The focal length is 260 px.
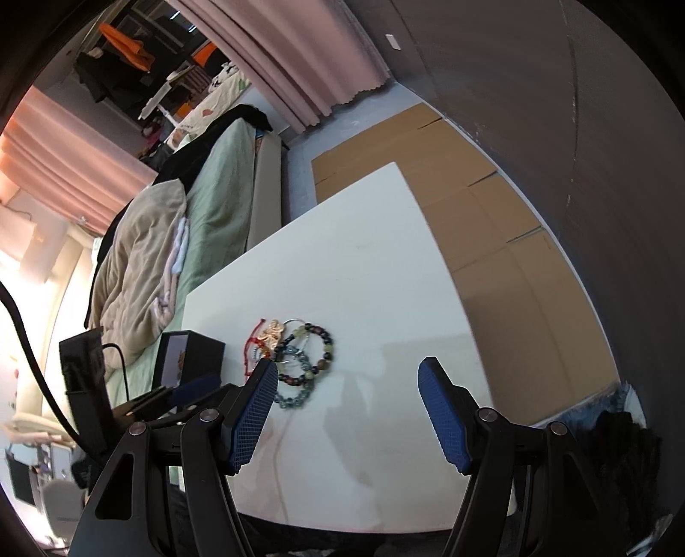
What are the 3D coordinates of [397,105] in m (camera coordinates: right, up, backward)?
(0.275, 1.020, -1.135)

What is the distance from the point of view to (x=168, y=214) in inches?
25.16

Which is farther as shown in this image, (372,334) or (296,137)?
(296,137)

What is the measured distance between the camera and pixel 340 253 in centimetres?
27.9

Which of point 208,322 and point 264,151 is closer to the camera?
point 208,322

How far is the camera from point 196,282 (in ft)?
1.68

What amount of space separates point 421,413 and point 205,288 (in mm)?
403

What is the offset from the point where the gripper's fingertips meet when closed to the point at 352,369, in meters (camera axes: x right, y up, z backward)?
(0.004, -0.027, -0.090)

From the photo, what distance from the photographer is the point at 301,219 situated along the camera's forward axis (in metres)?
0.34

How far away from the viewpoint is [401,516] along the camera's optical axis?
14.2 centimetres

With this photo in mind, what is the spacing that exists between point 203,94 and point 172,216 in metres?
1.85

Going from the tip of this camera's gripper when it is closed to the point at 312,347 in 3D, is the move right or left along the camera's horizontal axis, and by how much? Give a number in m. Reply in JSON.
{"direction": "left", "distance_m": 0.034}

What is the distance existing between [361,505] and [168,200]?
2.937 ft

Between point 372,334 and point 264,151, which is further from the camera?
point 264,151

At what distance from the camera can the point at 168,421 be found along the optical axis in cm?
14.9

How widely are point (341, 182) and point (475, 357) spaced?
1.06 metres

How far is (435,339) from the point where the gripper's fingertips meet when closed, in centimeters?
8.9

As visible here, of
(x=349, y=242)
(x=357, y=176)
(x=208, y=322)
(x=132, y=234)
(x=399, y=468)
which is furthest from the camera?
(x=357, y=176)

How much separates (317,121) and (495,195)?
120.8 cm

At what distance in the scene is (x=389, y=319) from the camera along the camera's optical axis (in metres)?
0.22

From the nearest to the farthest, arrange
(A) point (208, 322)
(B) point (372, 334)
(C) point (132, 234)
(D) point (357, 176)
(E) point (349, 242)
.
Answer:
(B) point (372, 334)
(E) point (349, 242)
(A) point (208, 322)
(C) point (132, 234)
(D) point (357, 176)

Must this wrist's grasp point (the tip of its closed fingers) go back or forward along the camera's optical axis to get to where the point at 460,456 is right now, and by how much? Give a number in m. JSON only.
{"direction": "back", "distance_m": 0.065}

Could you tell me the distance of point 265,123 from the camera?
3.799 feet

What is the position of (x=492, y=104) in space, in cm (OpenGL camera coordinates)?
(39.0, 50.9, -48.7)

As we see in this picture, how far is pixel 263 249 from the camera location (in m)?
0.36

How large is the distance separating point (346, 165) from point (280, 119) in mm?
705

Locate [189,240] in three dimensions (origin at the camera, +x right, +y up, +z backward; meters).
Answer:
(-0.414, 0.143, -0.599)
